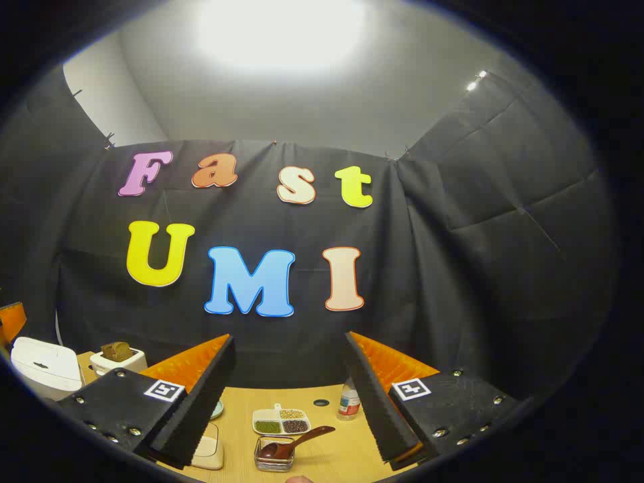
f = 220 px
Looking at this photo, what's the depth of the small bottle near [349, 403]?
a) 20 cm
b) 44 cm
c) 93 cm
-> b
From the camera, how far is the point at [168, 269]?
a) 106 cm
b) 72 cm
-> b
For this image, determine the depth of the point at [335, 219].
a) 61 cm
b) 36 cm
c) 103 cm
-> c
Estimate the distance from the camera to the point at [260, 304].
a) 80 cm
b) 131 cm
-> a
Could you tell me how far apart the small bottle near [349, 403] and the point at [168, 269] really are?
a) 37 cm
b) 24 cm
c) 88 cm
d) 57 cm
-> c
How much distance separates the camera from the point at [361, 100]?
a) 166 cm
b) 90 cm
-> a
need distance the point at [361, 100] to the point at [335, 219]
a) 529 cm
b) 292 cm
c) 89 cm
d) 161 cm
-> d
